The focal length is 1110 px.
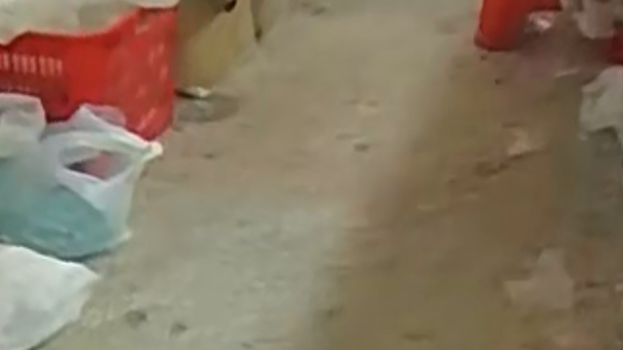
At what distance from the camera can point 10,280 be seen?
1.574 m

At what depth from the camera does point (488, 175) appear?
195.8cm

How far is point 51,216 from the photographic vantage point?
1747mm

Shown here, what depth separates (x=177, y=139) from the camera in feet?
7.526

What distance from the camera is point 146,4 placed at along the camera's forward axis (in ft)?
7.249

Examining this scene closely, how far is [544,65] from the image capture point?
2.188 meters

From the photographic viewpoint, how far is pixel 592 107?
216.6cm

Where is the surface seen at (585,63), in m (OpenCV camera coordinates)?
(0.531, -0.218, 2.221)

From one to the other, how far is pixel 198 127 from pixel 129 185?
53.2 centimetres

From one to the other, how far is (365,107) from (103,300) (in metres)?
0.752

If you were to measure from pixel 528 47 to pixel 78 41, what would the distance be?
0.883 metres

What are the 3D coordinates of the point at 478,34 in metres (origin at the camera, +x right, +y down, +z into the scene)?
(0.344, -0.291, 2.335)

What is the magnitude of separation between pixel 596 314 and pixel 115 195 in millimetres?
724

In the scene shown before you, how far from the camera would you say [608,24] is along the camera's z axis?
2451 mm

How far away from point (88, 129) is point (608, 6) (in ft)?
4.049

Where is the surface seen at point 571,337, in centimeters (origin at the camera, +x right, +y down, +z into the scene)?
(34.9, 21.8, 154.7)

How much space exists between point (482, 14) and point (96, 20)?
76.8 centimetres

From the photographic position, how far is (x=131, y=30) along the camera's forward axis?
6.745 feet
